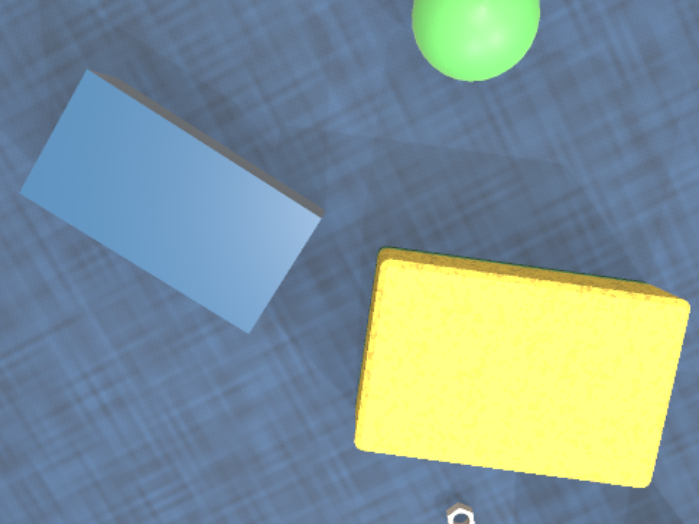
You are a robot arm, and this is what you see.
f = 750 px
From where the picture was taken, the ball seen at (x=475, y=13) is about twenty-two centimetres away.
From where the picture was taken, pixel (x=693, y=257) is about twenty-seven centimetres away.
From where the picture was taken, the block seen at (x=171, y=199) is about twenty-four centimetres away.
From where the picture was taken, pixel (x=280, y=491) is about twenty-eight centimetres away.
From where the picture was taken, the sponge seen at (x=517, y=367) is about twenty-four centimetres away.
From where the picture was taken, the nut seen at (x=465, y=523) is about twenty-eight centimetres away.
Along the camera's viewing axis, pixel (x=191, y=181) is twenty-four centimetres out.
